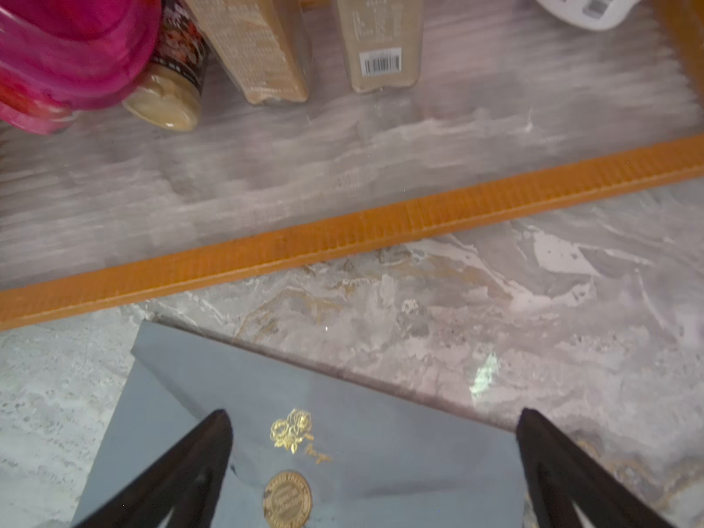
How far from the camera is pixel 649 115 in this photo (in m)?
0.159

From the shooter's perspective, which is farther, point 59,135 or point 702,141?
point 59,135

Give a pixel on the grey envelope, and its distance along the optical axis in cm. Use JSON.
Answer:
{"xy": [268, 378], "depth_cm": 16.8}

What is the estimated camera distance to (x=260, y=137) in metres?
0.194

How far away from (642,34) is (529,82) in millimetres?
74

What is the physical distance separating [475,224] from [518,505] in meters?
0.129

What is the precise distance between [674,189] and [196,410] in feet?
0.966

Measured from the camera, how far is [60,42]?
0.117 meters

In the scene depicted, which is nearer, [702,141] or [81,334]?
[702,141]

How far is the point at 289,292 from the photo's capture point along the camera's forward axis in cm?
17.9

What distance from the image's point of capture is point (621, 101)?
6.38 inches

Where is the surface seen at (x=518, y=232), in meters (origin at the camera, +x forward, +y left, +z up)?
(0.167, -0.098, 0.017)

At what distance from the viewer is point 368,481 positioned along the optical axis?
149 millimetres

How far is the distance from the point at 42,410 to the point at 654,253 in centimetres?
35.9

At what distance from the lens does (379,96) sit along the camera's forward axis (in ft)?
0.605

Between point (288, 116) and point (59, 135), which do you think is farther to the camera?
point (59, 135)

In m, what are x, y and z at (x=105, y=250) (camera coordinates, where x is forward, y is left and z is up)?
(0.200, 0.157, 0.008)

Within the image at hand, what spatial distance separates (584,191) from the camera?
0.463 feet
